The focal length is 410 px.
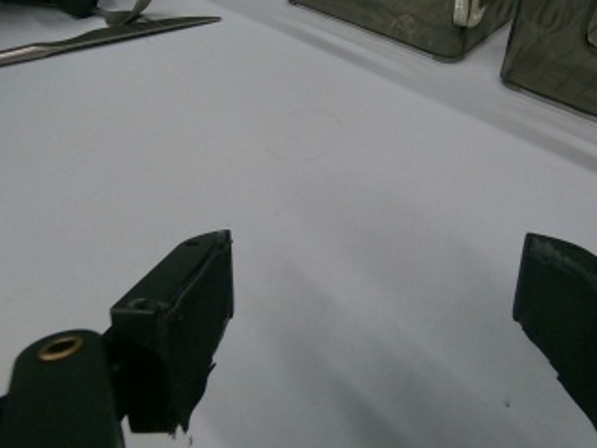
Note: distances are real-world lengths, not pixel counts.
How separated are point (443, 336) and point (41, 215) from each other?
0.617 ft

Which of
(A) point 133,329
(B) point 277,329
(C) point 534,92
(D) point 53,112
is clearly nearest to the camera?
(A) point 133,329

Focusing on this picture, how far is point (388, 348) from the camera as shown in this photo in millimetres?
133

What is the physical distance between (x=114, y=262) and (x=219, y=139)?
0.080 meters

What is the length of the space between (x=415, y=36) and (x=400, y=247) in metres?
0.139

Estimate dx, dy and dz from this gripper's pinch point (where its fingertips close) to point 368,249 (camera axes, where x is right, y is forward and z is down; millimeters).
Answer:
(9, 46, 1)

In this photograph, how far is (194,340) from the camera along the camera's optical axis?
76 mm

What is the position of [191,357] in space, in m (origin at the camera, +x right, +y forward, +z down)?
(-0.019, 0.075, 0.024)

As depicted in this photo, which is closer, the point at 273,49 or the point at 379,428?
the point at 379,428

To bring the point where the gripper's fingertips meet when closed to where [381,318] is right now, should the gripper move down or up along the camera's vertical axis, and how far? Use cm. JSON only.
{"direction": "down", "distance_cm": 2.4}

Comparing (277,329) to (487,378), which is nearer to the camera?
(487,378)

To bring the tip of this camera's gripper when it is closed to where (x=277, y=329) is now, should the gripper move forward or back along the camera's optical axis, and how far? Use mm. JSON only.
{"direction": "forward", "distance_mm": 33}

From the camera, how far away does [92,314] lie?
16.2 centimetres

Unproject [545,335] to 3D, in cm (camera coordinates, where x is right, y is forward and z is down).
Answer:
(5.4, 8.3, 2.4)

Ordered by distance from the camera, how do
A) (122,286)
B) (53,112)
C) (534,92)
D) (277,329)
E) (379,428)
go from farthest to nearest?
(53,112) → (534,92) → (122,286) → (277,329) → (379,428)

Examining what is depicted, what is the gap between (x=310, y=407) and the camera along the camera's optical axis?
0.126 m

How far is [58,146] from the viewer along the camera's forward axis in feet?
0.764

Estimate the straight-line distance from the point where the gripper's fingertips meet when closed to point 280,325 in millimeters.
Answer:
50

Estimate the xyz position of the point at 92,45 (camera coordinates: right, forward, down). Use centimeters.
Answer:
(-14.7, 30.2, -12.7)

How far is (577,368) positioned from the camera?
0.073 m

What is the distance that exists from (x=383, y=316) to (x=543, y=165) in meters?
0.100

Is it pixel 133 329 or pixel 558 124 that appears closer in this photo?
pixel 133 329

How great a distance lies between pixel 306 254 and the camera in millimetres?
161

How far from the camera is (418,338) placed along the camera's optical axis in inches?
5.22

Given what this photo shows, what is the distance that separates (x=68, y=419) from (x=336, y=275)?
11.1 centimetres

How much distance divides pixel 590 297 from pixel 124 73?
0.283 metres

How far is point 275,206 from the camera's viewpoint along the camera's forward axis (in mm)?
180
